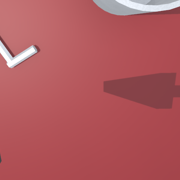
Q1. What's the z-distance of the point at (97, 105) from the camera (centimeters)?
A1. 23.1 cm

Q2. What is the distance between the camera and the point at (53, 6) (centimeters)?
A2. 19.6 cm

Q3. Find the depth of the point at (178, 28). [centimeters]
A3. 20.2 cm

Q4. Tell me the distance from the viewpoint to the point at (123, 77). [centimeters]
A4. 21.9 cm

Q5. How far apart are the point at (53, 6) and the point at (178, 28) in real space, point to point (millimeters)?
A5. 127 mm

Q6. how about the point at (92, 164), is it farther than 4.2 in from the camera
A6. yes

